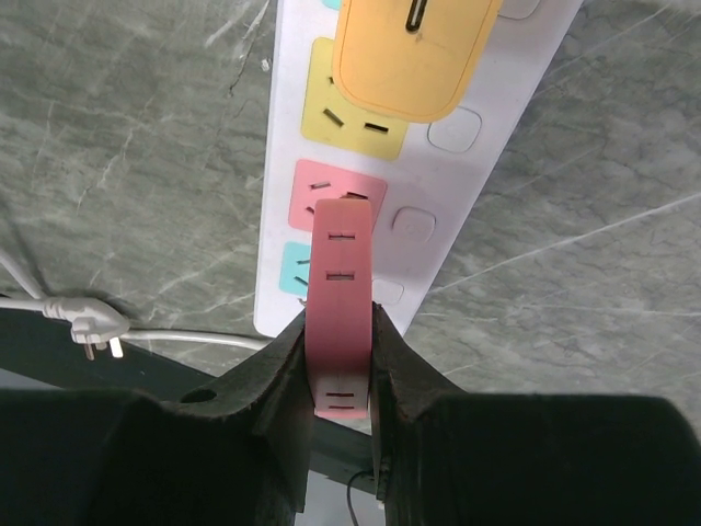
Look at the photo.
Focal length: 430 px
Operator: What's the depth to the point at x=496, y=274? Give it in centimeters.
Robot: I'd say 22.2 centimeters.
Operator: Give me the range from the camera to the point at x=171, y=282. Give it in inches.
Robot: Its depth is about 10.4 inches.
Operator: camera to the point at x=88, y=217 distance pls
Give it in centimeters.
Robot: Close to 23.2 centimeters.
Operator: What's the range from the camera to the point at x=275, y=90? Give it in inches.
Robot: That's 5.4 inches.
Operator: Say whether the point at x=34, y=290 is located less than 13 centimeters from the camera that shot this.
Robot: No.
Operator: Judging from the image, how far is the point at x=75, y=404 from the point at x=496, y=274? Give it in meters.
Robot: approx 0.210 meters
